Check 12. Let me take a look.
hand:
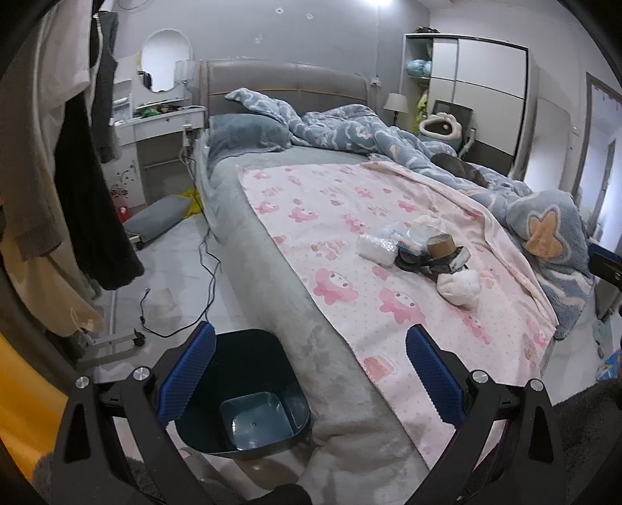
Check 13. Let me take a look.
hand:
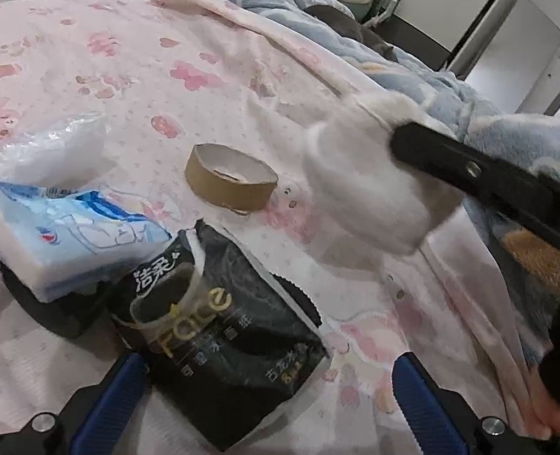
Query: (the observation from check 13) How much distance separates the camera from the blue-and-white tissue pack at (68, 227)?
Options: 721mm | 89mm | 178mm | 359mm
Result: 89mm
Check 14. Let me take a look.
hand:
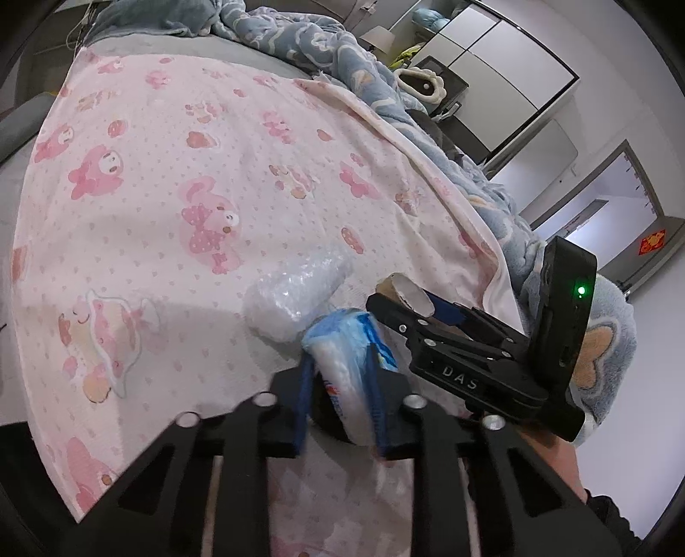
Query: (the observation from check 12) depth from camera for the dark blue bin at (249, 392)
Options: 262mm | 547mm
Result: 547mm
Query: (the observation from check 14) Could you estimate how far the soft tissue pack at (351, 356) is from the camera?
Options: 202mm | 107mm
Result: 107mm
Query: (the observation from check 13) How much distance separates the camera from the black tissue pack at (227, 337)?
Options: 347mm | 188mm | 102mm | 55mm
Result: 102mm
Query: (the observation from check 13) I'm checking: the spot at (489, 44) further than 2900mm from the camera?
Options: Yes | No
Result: No
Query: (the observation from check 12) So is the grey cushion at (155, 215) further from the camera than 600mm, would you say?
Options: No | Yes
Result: Yes
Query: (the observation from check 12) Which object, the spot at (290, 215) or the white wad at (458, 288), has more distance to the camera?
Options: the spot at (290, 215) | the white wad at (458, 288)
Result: the spot at (290, 215)
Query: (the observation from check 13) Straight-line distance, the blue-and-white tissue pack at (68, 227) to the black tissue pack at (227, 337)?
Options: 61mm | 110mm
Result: 61mm
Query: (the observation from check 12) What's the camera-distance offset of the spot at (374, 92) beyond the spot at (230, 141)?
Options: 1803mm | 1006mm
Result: 1006mm
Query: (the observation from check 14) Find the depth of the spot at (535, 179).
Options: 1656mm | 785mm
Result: 1656mm
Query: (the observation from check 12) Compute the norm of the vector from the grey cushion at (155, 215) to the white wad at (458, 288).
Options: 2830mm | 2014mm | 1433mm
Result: 1433mm
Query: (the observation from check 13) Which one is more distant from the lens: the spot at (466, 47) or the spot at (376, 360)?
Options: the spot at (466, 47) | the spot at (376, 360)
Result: the spot at (466, 47)
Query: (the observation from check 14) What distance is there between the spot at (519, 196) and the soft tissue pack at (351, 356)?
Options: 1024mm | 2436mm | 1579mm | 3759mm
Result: 2436mm
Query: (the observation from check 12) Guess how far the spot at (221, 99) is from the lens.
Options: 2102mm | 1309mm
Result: 1309mm
